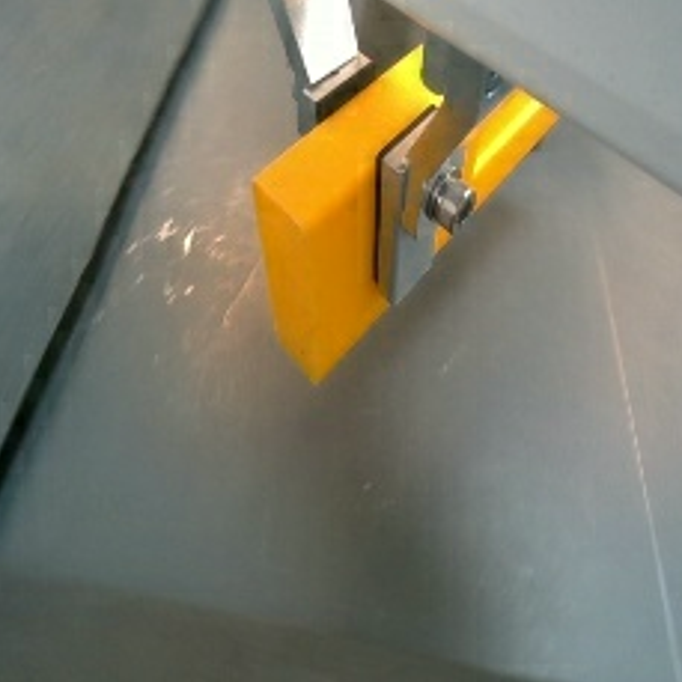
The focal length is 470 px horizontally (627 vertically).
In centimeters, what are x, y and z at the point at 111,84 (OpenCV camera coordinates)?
(-12.9, -10.9, 26.0)

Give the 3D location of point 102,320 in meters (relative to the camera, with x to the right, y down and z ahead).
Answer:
(-0.113, -0.008, 0.222)

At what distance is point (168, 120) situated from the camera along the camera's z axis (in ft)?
0.947

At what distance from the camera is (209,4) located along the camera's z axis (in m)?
0.346

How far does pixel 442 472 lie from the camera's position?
0.182m

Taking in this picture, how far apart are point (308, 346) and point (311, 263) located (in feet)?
0.089

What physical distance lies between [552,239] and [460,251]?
1.88 inches

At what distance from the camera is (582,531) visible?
17.0 centimetres

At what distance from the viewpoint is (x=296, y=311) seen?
141 millimetres

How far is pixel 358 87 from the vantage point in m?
0.139

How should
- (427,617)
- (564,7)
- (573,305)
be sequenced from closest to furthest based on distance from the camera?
1. (564,7)
2. (427,617)
3. (573,305)

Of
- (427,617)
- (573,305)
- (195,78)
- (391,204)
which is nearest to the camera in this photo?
(391,204)

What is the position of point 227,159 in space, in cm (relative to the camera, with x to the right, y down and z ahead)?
(-6.6, -8.0, 27.0)

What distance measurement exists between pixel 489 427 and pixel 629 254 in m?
0.108

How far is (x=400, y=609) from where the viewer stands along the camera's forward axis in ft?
0.529

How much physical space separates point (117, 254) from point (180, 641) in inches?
6.15

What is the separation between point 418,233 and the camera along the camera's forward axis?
0.437 feet

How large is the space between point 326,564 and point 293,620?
1.8 centimetres

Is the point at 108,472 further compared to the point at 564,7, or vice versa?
the point at 108,472

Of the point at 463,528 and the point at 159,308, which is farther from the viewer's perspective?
the point at 159,308

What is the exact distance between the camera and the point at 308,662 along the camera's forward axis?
140 millimetres

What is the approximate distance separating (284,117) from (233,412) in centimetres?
15.3

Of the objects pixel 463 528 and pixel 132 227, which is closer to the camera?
pixel 463 528
